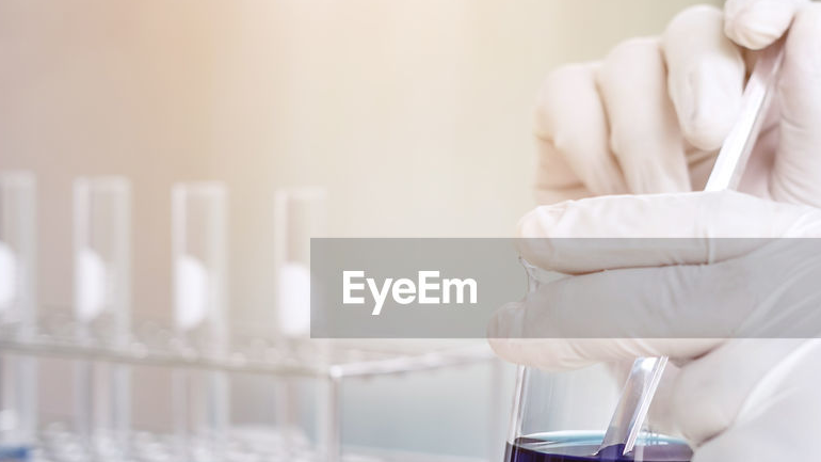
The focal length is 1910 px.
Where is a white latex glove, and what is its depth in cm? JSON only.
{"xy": [701, 104], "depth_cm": 54.5}
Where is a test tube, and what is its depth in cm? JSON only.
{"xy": [299, 401], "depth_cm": 70.6}
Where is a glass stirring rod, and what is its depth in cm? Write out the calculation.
Position in the image: (715, 179)
Endpoints: (613, 446), (777, 45)
Size in the image = √((777 − 613)² + (446 − 45)²) = 433 px
Physical size ≈ 11.4 cm
Distance = focal length × physical size ÷ size in the image = 1910 × 11.4 ÷ 433 = 50.3 cm
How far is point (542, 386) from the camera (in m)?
0.50
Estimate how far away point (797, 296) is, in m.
0.49
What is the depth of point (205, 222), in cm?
72.2
